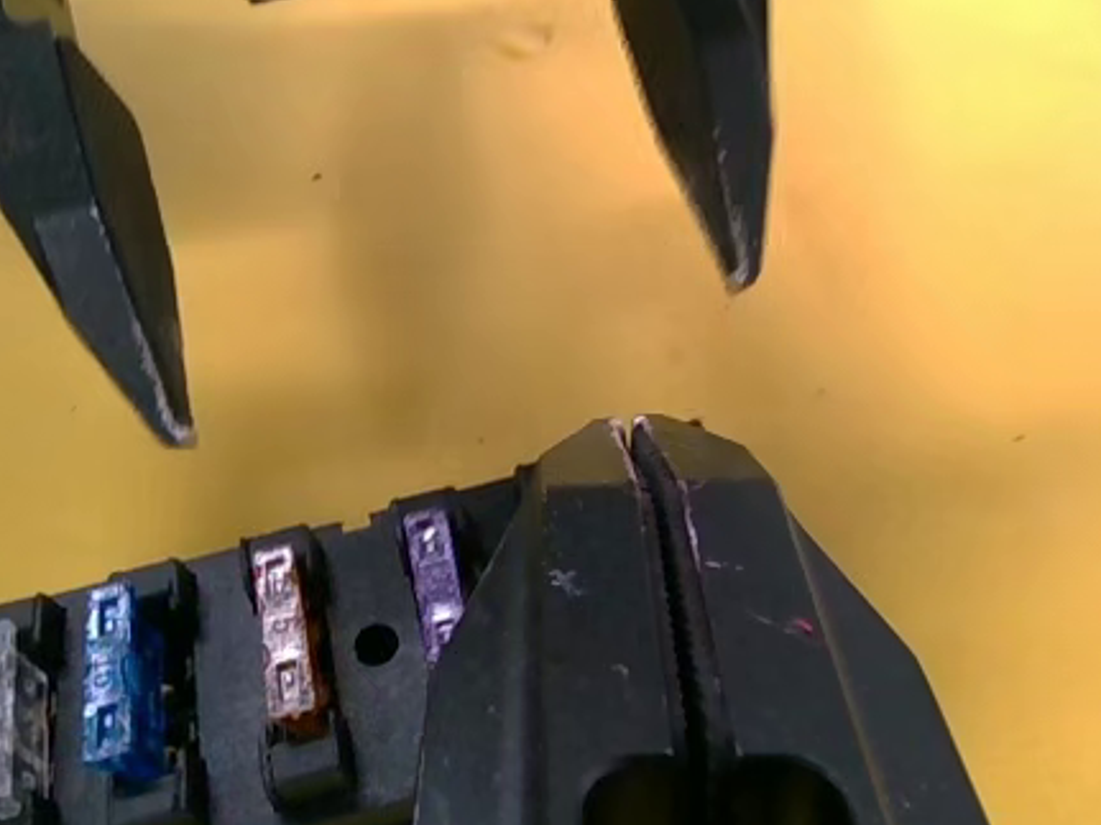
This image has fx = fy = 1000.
Input: What's the biggest dimension of the blue fuse at (123, 724)? (Unit: centimeters) No need to be exact.
Output: 2 centimeters
Input: What's the camera depth reading for the blue fuse at (123, 724)? (Unit: centimeters) No need to be exact.
Output: 10 centimeters
